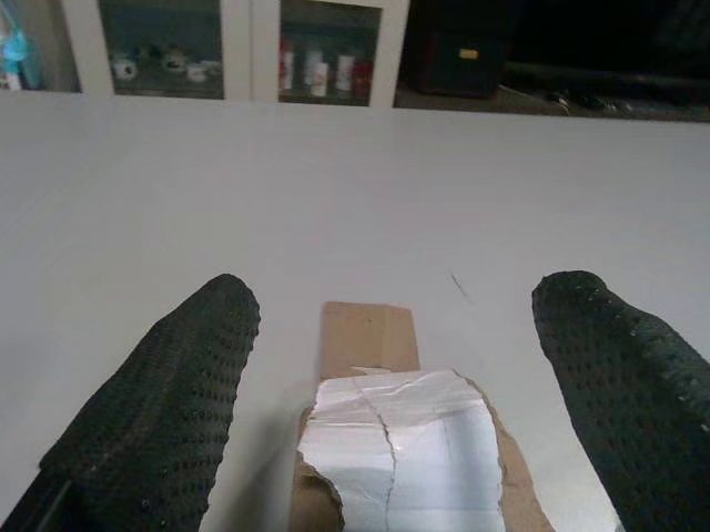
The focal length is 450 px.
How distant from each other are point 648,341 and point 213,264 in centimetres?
24.8

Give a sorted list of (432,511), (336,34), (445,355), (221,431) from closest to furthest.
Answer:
(221,431)
(432,511)
(445,355)
(336,34)

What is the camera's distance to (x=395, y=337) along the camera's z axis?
0.793ft

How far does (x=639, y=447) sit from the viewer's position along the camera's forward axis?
0.067m

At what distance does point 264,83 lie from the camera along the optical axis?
3.172ft

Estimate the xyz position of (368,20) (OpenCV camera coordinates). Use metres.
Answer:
(0.023, -0.533, 0.962)

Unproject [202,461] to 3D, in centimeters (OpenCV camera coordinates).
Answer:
(-2.4, 3.0, 7.0)

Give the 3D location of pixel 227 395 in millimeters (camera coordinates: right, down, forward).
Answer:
(-24, 23, 83)

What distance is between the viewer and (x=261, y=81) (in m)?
0.963

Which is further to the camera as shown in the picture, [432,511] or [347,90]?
[347,90]

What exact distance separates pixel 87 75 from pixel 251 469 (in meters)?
0.944

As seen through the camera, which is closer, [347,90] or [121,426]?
[121,426]

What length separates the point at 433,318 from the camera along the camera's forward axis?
0.851 feet

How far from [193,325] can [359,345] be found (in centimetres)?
16.2

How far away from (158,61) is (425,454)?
1001mm

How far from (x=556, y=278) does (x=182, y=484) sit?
0.079 metres

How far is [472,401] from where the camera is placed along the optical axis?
0.152m

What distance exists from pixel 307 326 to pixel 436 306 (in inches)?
3.09

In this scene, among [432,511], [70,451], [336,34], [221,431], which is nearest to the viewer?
[70,451]

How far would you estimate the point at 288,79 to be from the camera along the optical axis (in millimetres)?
999

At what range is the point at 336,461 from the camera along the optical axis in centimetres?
13.0

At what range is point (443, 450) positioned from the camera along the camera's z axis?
0.135 meters

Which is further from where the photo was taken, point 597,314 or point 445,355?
point 445,355
